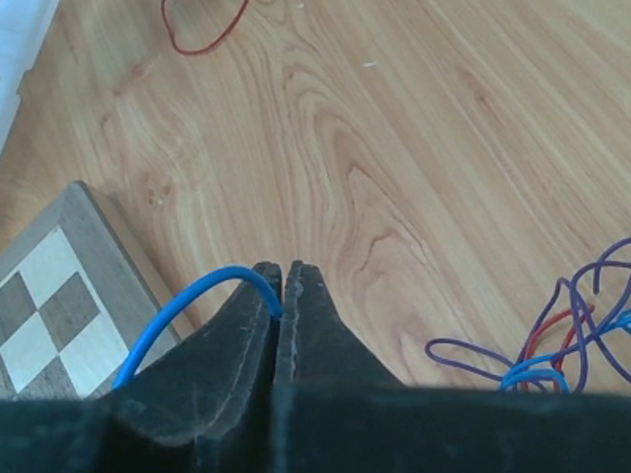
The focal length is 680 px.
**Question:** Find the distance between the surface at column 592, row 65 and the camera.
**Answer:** 293 millimetres

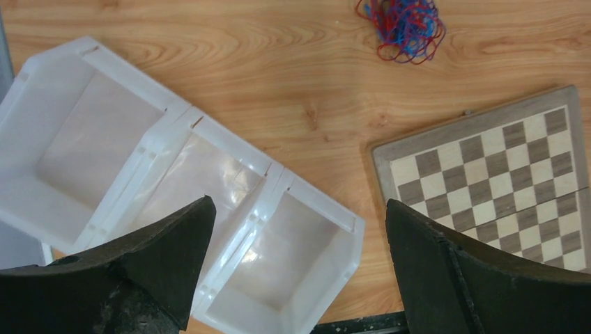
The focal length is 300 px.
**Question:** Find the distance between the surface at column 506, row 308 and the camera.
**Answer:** 63 millimetres

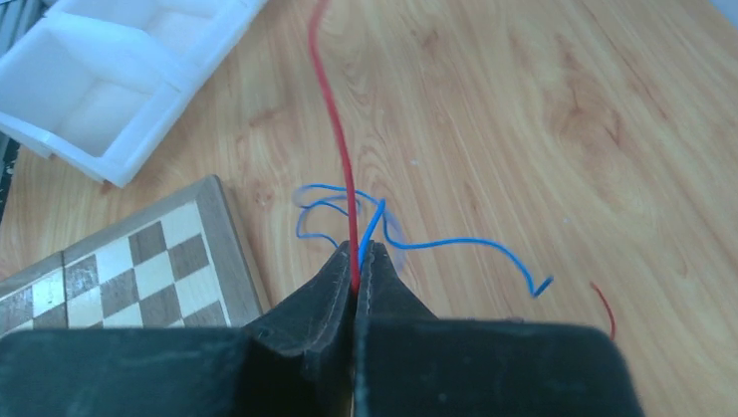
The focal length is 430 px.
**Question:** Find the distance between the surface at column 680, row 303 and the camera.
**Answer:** 270 millimetres

